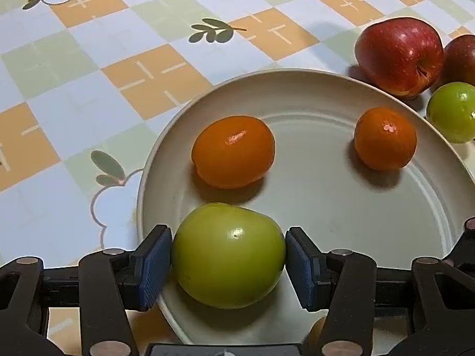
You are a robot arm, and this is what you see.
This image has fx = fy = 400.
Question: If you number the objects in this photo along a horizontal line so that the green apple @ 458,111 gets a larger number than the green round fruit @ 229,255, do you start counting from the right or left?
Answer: Left

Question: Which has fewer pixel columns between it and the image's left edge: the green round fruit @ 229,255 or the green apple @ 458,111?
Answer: The green round fruit

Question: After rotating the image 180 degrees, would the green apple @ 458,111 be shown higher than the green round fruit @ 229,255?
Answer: No

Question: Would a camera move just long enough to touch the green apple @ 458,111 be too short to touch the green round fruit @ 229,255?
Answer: No

